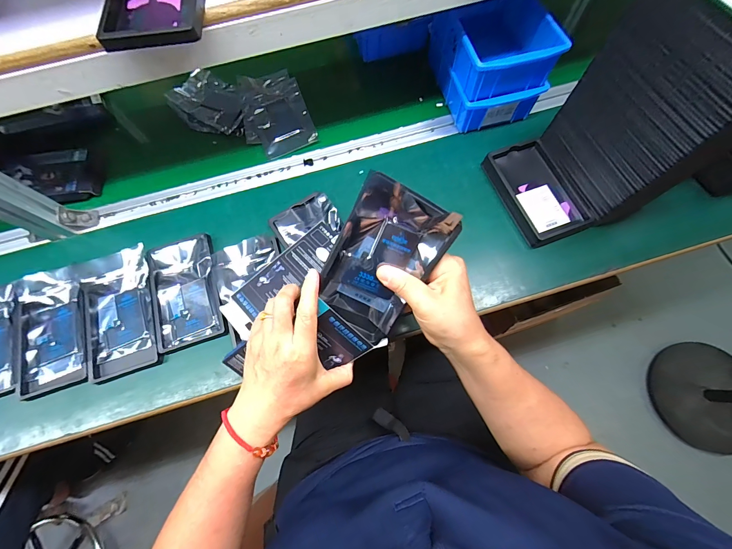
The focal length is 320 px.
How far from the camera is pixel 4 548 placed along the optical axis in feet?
2.062

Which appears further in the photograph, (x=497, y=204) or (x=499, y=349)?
(x=497, y=204)

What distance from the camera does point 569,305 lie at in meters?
0.792

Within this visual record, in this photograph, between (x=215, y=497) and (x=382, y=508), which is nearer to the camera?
(x=382, y=508)

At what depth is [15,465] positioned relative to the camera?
652 mm

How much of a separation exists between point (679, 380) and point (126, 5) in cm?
152.3

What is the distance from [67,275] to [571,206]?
2.446 feet

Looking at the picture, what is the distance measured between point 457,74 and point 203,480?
61.1 cm

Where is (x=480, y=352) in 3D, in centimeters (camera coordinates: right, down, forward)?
(10.8, 7.4, 30.0)

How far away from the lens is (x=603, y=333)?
1.049m

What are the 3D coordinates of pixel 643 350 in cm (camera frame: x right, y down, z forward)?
(88.2, 24.2, 100.6)

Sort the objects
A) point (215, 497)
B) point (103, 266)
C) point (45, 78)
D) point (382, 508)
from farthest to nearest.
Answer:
point (103, 266), point (45, 78), point (215, 497), point (382, 508)

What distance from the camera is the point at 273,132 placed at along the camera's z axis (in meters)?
0.546

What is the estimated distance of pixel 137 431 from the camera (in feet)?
3.466

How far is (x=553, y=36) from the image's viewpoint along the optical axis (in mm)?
443

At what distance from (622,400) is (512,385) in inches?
40.89

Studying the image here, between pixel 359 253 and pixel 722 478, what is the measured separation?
52.69 inches

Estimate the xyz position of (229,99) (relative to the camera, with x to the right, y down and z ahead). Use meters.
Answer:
(-0.245, -0.315, 0.569)

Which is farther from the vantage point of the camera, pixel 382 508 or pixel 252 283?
pixel 252 283

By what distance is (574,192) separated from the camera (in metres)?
0.472

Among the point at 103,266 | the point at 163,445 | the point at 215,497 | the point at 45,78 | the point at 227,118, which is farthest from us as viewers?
the point at 163,445

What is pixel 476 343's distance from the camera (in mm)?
299

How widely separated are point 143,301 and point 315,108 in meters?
0.535
